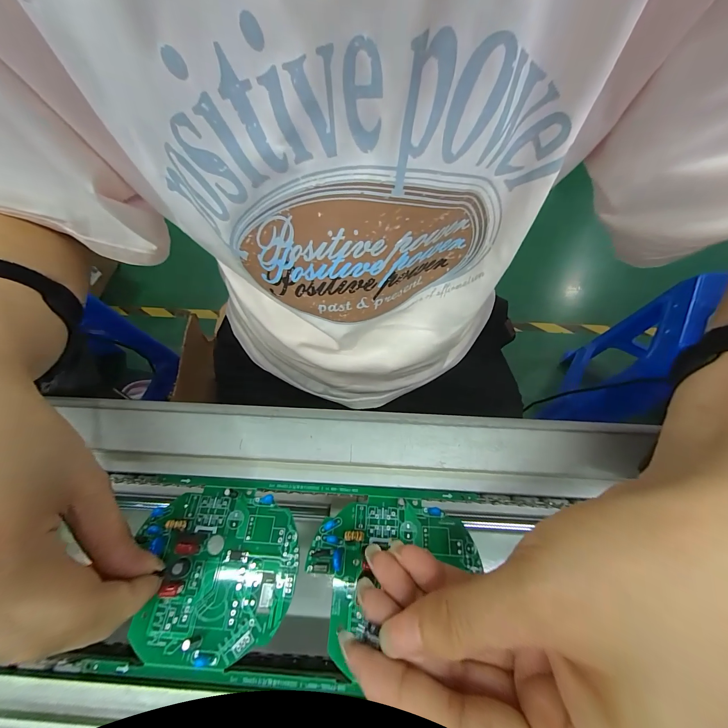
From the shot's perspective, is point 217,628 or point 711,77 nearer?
point 711,77

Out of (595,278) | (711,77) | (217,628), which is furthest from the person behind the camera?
(595,278)

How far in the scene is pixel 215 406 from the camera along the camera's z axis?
0.217 m

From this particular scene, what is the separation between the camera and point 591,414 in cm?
72.3

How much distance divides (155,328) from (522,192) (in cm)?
137.4

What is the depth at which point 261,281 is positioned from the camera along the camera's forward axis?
0.218 m

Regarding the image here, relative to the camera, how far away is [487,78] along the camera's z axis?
126mm

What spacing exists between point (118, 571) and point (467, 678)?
162mm

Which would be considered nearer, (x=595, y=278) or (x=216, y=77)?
(x=216, y=77)

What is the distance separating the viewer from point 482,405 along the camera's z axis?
47.8 cm

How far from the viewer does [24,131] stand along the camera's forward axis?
0.177 metres

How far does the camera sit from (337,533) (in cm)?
18.4

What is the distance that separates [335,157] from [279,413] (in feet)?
0.514

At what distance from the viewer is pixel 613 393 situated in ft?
2.290

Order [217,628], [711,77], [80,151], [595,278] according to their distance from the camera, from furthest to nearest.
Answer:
[595,278] → [80,151] → [217,628] → [711,77]

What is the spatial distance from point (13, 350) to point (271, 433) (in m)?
0.141

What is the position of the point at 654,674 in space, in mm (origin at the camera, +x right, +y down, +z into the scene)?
(73, 78, 77)

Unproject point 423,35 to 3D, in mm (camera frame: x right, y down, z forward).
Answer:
(24, -130, 121)

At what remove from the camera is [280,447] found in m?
0.201

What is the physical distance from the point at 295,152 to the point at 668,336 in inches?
31.11

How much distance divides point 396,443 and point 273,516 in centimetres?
8.8

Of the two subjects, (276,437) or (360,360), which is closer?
(276,437)

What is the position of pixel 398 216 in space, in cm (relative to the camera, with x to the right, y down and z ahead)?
(1.9, -8.1, 16.9)
